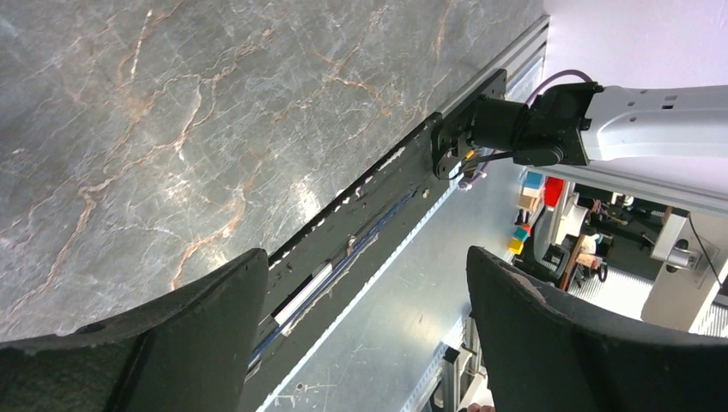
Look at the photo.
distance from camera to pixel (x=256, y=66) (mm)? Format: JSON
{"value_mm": 222}
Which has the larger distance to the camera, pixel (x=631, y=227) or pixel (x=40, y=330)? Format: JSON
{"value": "pixel (x=631, y=227)"}
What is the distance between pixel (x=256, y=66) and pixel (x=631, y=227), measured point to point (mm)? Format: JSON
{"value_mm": 1477}
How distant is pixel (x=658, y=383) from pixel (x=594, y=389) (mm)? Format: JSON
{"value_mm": 14}
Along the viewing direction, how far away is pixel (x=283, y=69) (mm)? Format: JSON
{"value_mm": 237}
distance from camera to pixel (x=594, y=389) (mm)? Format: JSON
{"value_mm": 63}
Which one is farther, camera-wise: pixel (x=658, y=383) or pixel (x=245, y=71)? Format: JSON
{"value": "pixel (x=245, y=71)"}
